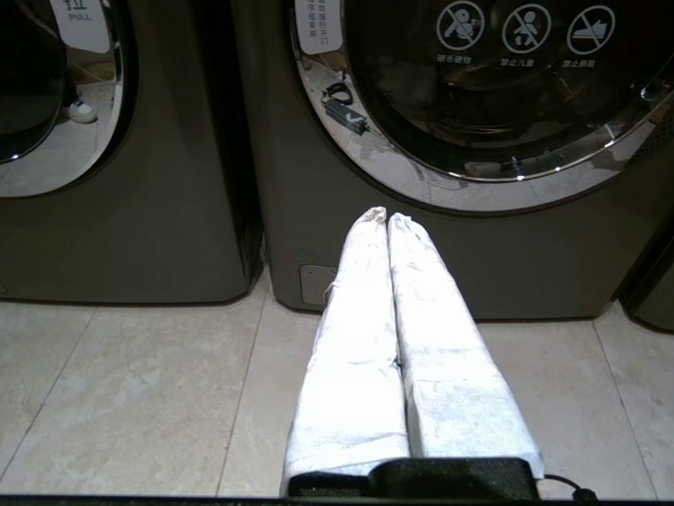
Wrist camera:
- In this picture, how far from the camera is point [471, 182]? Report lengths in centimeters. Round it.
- 66 centimeters
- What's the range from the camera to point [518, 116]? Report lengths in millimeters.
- 607 millimeters
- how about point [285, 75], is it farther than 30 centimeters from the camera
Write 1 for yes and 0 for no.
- 1
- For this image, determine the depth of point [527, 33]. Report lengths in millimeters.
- 530 millimeters
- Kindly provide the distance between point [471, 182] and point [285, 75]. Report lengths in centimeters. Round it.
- 29 centimeters
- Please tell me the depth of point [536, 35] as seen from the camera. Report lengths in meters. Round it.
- 0.53 meters
